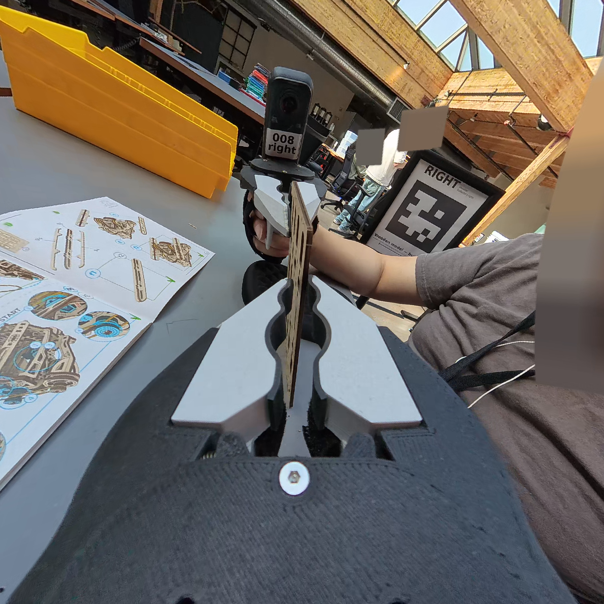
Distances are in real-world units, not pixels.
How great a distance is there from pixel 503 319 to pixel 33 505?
1.466 feet

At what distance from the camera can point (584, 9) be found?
348.9 cm

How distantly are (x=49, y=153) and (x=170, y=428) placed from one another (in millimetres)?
429

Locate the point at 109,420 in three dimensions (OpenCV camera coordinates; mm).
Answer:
(-116, 71, 152)

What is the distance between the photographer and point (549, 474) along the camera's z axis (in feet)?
0.800

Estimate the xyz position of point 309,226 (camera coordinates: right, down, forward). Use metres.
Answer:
(0.004, -0.041, 0.136)

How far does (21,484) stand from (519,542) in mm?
189

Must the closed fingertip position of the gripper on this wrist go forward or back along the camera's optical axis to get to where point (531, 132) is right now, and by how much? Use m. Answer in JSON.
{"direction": "forward", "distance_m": 4.690}

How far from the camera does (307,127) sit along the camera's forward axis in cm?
195.9

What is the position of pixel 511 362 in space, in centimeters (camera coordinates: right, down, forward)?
(24.8, 7.2, 30.0)

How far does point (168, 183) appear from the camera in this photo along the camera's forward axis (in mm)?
420

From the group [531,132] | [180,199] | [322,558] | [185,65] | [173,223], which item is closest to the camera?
[322,558]

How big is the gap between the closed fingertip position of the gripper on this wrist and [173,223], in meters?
0.273

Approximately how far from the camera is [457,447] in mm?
59

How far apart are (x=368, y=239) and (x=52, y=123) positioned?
71.8 centimetres

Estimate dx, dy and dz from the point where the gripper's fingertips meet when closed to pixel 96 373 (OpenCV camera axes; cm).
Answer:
(-13.0, 6.0, 0.8)

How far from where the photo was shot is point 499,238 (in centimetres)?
498.2

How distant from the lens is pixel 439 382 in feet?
0.243

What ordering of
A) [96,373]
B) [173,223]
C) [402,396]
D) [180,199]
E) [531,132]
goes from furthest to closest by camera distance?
[531,132]
[180,199]
[173,223]
[96,373]
[402,396]

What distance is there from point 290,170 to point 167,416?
10.89 inches

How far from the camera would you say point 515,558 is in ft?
0.141

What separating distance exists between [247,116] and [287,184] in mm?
1560

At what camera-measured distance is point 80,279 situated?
20.6 centimetres

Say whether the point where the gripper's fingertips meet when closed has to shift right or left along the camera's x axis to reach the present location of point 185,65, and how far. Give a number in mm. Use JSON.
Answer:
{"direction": "left", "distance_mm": 589}

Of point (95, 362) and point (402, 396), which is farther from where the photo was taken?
point (95, 362)

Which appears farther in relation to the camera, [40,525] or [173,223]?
[173,223]

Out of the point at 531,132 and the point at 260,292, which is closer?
the point at 260,292
